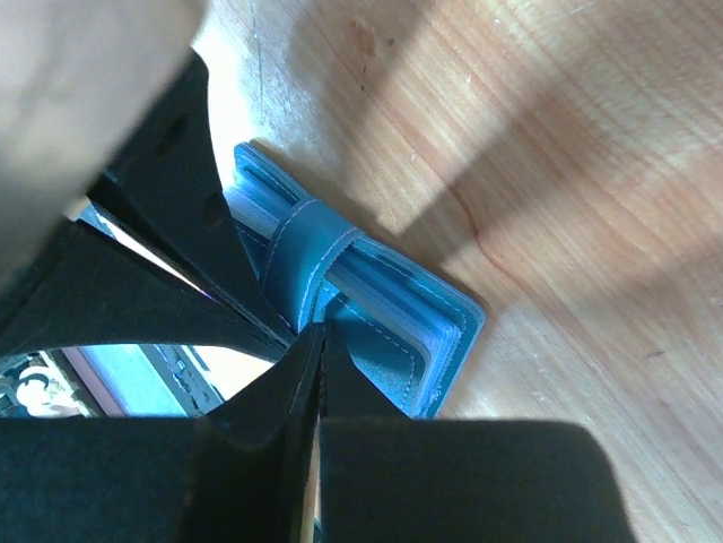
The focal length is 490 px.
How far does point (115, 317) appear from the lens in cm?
9.4

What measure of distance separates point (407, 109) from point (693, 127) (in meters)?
0.06

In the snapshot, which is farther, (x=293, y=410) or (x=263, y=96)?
(x=263, y=96)

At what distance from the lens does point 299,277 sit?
14.1 centimetres

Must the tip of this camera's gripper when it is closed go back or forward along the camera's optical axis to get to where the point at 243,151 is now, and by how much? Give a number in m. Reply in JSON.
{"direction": "forward", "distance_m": 0.020}

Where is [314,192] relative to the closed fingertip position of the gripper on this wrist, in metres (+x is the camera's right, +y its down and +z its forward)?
(-0.004, -0.044, 0.010)

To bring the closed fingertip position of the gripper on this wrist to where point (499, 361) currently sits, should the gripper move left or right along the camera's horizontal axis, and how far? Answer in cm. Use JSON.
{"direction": "right", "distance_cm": 5.0}

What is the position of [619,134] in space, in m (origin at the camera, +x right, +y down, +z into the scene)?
(0.047, -0.025, 0.090)

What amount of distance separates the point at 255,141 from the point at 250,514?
0.457 ft

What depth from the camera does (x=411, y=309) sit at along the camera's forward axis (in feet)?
0.46

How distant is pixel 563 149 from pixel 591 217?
0.01 meters

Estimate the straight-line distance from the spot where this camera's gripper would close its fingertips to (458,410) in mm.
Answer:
52

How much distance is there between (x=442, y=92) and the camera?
0.11 meters

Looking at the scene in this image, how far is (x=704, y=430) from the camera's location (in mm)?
106

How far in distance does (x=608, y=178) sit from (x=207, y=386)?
314 mm

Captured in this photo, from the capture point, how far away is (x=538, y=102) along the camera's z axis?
97 millimetres

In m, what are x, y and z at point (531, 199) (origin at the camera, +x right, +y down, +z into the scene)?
(0.037, -0.016, 0.108)

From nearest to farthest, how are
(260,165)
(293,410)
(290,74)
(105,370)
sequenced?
(293,410) → (290,74) → (260,165) → (105,370)

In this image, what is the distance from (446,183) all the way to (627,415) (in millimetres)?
70

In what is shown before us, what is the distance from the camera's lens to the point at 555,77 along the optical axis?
9.3 cm

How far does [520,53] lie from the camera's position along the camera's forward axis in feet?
0.31

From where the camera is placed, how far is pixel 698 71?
0.08 m

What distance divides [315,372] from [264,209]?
77 millimetres

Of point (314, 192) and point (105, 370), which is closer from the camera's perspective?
point (314, 192)

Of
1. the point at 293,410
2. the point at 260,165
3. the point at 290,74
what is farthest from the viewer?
the point at 260,165

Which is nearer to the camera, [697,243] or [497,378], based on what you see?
[697,243]

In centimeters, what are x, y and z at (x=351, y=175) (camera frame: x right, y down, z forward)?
(-0.3, -2.8, 14.3)
